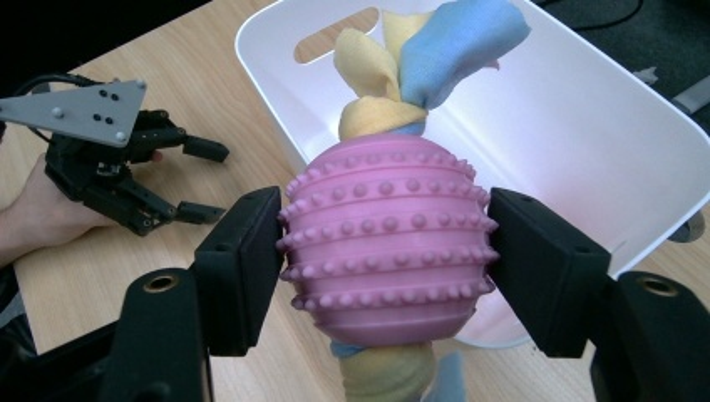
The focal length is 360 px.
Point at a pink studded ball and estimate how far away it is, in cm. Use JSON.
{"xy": [387, 225], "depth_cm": 7.6}
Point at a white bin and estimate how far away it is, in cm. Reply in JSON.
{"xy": [568, 136], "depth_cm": 26.0}
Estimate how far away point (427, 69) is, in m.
0.094
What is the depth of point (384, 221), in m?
0.077
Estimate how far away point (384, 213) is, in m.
0.079
